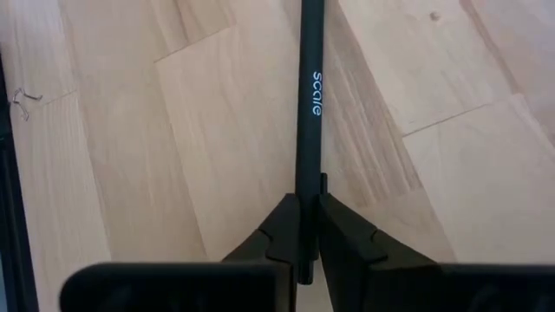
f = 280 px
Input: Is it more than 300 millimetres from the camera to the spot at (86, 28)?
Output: No
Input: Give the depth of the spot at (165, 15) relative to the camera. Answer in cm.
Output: 13.0
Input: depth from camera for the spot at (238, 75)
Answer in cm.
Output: 12.1
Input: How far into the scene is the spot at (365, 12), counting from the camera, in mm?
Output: 116
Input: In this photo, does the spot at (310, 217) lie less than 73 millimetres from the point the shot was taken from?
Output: No
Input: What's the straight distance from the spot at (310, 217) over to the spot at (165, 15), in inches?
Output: 4.4
